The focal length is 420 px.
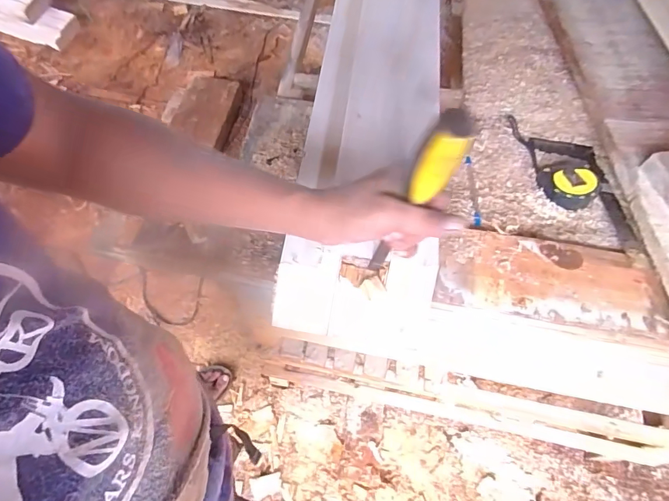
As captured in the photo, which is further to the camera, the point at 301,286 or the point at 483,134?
the point at 483,134

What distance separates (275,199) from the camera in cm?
35.7

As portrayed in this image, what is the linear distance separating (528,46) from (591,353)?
0.590 m

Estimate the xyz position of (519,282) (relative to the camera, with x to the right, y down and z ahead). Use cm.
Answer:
(23.0, 4.0, 55.8)

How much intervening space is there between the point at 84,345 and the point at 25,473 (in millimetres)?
74

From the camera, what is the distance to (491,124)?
29.02 inches

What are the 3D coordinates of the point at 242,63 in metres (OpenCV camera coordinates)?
(-0.448, -0.904, 2.004)

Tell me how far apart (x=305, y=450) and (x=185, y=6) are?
2.174m

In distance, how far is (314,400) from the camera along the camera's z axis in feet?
3.983

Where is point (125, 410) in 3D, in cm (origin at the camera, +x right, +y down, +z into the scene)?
(-13.2, 10.1, 25.3)

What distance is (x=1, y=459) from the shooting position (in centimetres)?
18.3

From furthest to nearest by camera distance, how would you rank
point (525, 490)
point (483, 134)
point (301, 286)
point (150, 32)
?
1. point (150, 32)
2. point (525, 490)
3. point (483, 134)
4. point (301, 286)

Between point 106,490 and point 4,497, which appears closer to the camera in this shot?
point 4,497

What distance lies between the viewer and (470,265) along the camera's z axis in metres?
0.563

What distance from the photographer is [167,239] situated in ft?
1.814

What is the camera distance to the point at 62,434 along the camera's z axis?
0.708 ft

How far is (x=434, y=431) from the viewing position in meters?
1.223

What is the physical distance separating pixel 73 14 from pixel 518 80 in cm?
212.7

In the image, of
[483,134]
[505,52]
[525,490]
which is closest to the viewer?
[483,134]

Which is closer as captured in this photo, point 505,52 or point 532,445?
point 505,52

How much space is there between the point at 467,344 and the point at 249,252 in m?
0.327

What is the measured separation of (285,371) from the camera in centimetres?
105.6

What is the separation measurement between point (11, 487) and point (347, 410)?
3.604 ft
